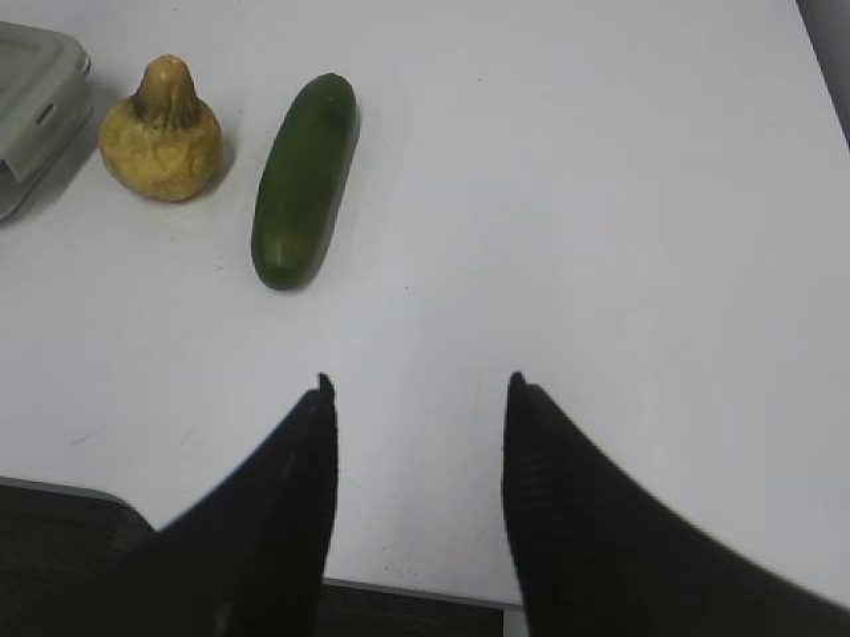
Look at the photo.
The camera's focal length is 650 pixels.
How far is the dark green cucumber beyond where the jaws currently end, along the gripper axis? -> 28.9 cm
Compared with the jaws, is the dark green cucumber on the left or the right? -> left
